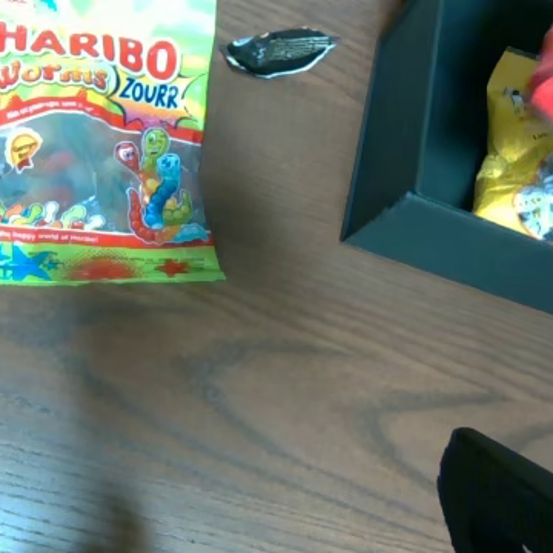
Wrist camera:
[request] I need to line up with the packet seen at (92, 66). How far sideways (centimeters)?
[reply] Maybe 6.5 centimeters to the left.
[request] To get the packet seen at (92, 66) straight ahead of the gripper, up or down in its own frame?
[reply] Move the gripper up.
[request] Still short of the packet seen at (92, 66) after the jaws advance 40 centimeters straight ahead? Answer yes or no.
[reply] no
